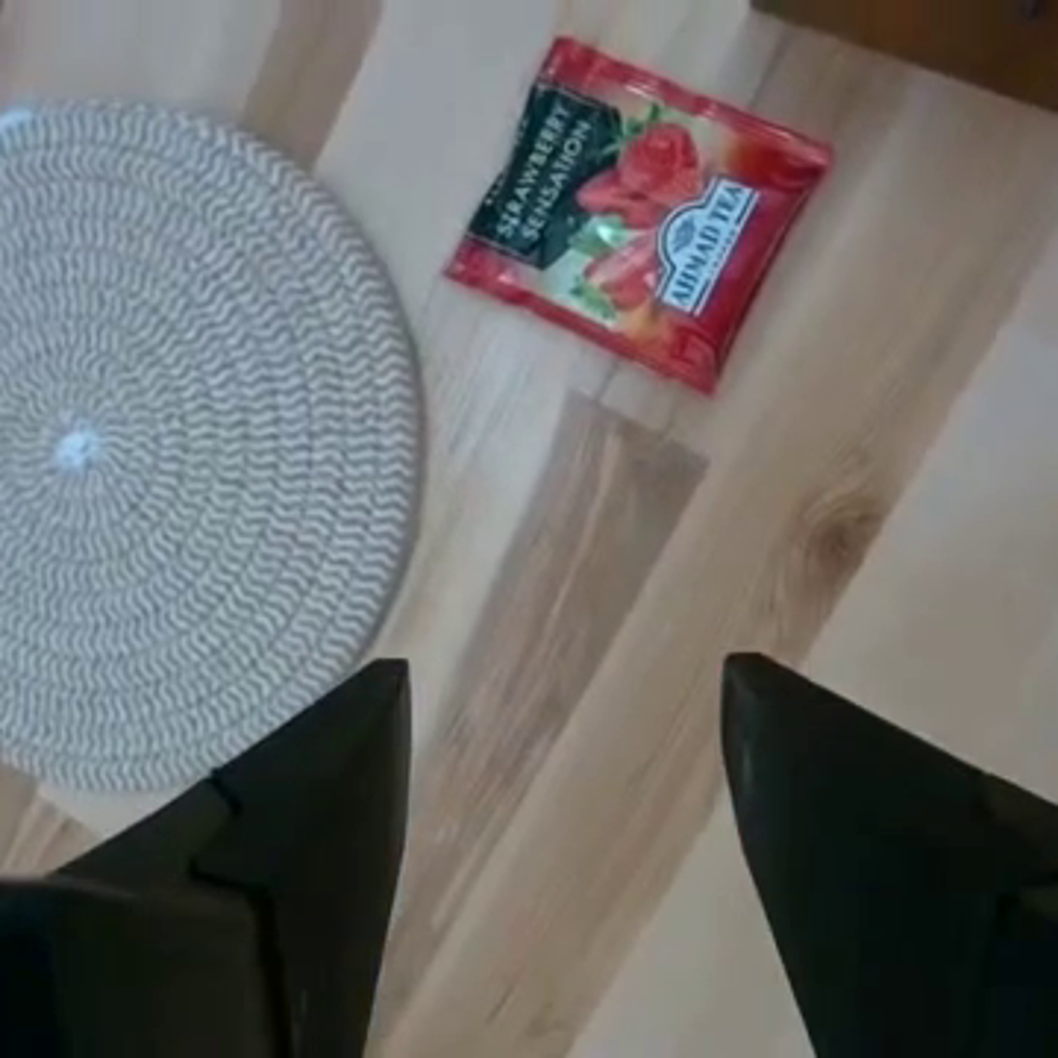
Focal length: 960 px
Query: Let's figure out how wide the loose sachet located at (642, 207) is. (Unit: inches)
Result: 2.8
Query: Depth-wise, which is further back, the loose sachet located at (642, 207) or the mat located at (113, 442)?
Result: mat
